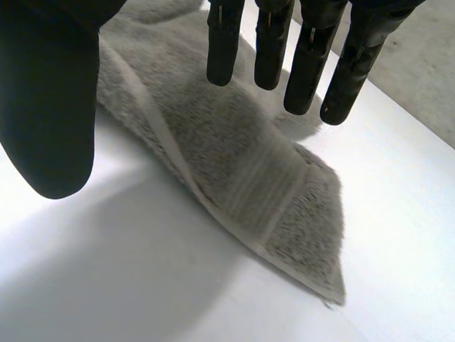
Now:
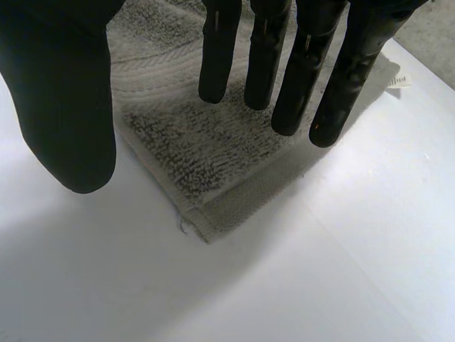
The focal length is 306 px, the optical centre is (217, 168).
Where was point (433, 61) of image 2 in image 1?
[399, 95]
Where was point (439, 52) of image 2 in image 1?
[403, 87]
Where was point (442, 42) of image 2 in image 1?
[405, 78]
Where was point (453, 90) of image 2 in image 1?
[418, 121]
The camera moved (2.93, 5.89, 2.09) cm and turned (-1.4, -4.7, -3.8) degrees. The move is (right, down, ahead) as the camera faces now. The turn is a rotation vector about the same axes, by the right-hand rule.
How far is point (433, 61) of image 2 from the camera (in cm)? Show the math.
Same point in image 1: (399, 95)
Lens distortion: small
Corrected for the turn = (399, 95) rotated by (1.4, 4.7, 3.8) degrees = (441, 97)
Shift in y = 97 - 61 = 36 px
Pixels from centre = 97 - 168 = -71 px
Depth = (focal length * move down - pixels from centre * move ahead) / shift = (306 * 5.89 - (-71) * 2.09) / 36 = (1802.34 - (-148.39)) / 36 = 1950.73 / 36 = 54.2 cm
